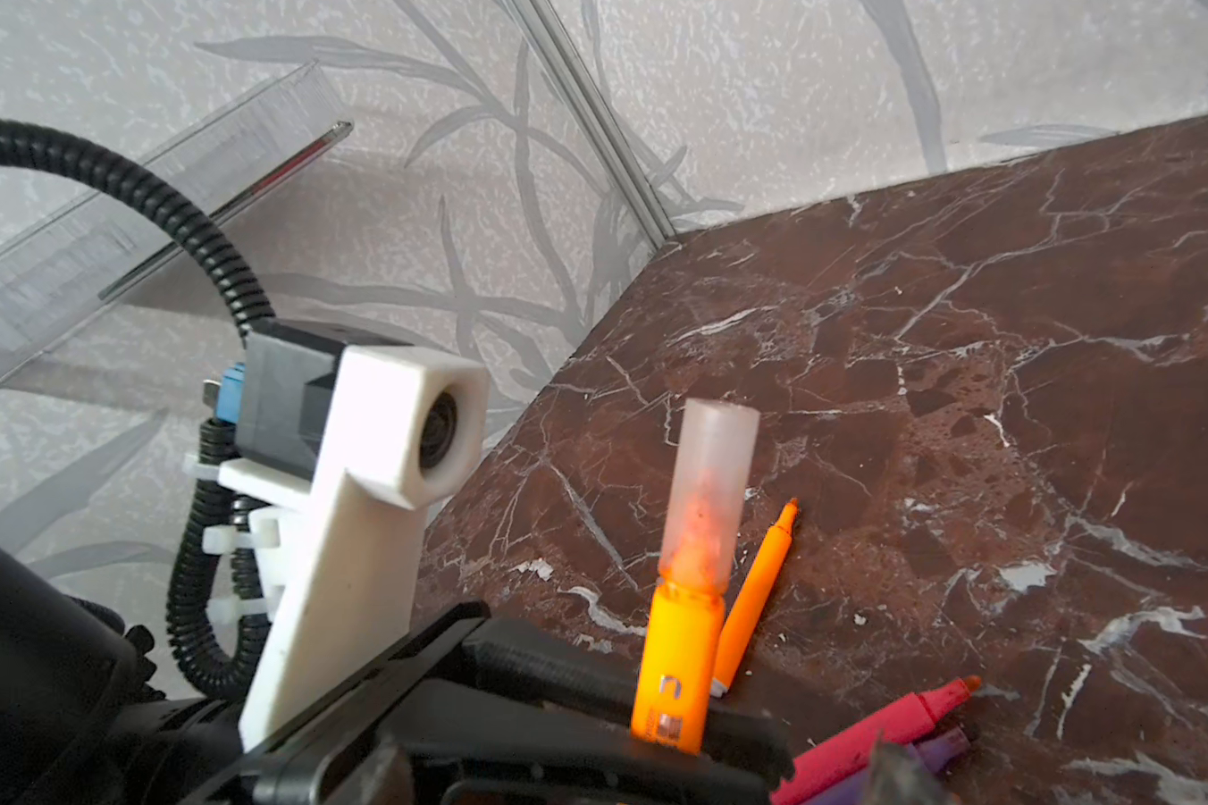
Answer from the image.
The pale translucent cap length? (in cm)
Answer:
The span of the pale translucent cap along its longest direction is 3.6cm.
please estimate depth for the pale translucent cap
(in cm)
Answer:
From where the picture was taken, the pale translucent cap is about 12.1cm away.
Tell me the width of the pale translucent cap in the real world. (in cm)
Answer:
The pale translucent cap measures 1.5cm across.
